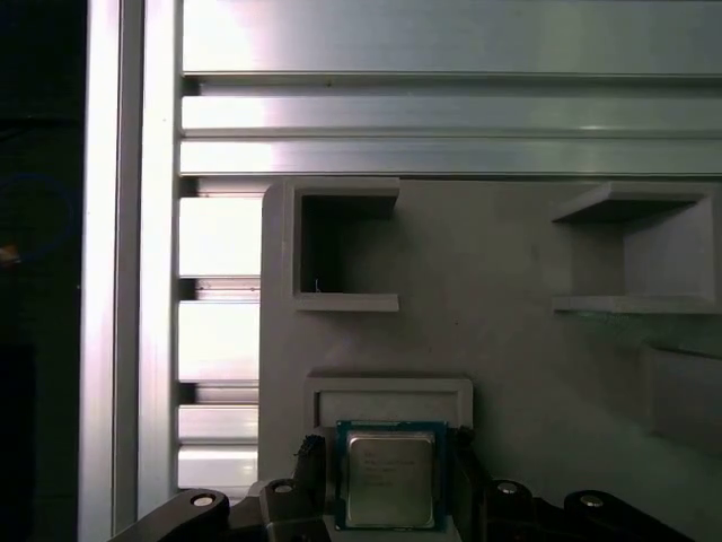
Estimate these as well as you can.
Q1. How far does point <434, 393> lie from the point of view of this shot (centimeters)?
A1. Around 15.5 centimetres

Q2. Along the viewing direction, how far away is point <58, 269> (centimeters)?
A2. Around 102.6 centimetres

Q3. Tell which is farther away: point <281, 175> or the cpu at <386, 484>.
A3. Point <281, 175>

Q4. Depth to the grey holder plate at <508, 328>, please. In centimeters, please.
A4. Around 16.5 centimetres

